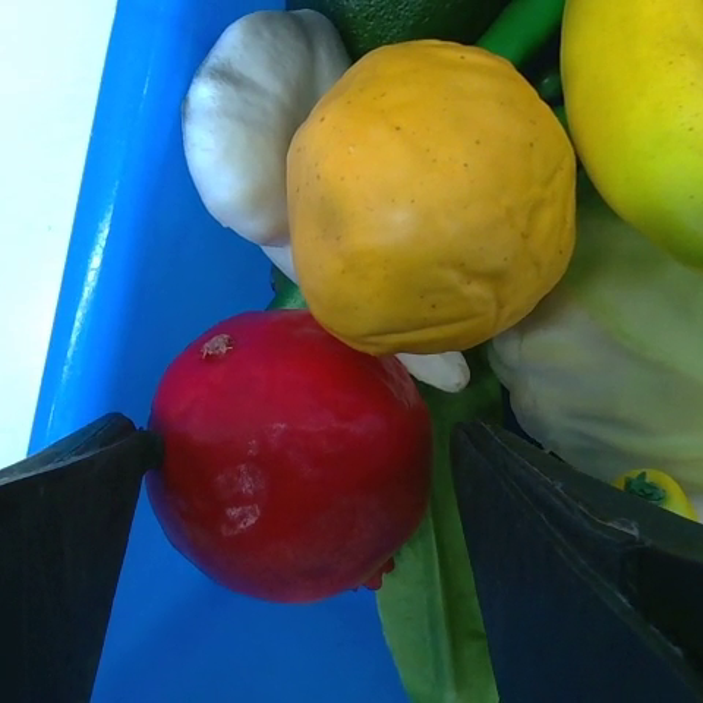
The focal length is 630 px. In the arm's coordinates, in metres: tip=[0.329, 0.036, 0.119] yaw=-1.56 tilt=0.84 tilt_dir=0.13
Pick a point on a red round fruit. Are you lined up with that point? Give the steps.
Red round fruit: pixel (290, 418)
Where the gripper would land if lowered straight down: (295, 426)
Error right in the image ≈ 0.002 m
Error up in the image ≈ 0.005 m
Image right, in the arm's axes = (cos(yaw), sin(yaw)) = (cos(-1.56), sin(-1.56)) = (0.011, -1.000)
Image up, in the arm's axes = (-sin(yaw), cos(yaw)) = (1.000, 0.011)
Move = error right × image right + error up × image up = 0.002 × (0.011, -1.000) + 0.005 × (1.000, 0.011) = (0.005, -0.002) m
Target = tip + move = (0.329, 0.036) + (0.005, -0.002) = (0.334, 0.034) m
Length of the move = √(0.005² + (-0.002)²) = 0.005 m
Lined up (within 0.02 m)? 0.005 < 0.02, so yes
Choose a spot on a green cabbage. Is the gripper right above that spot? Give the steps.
Green cabbage: pixel (658, 380)
Where the gripper would land if lowered straight down: (295, 426)
Error right in the image ≈ 0.079 m
Error up in the image ≈ 0.012 m
Image right, in the arm's axes = (cos(yaw), sin(yaw)) = (cos(-1.56), sin(-1.56)) = (0.011, -1.000)
Image up, in the arm's axes = (-sin(yaw), cos(yaw)) = (1.000, 0.011)
Move = error right × image right + error up × image up = 0.079 × (0.011, -1.000) + 0.012 × (1.000, 0.011) = (0.013, -0.079) m
Target = tip + move = (0.329, 0.036) + (0.013, -0.079) = (0.342, -0.043) m
Length of the move = √(0.013² + (-0.079)²) = 0.080 m
Lined up (within 0.02 m)? 0.080 ≥ 0.02, so no
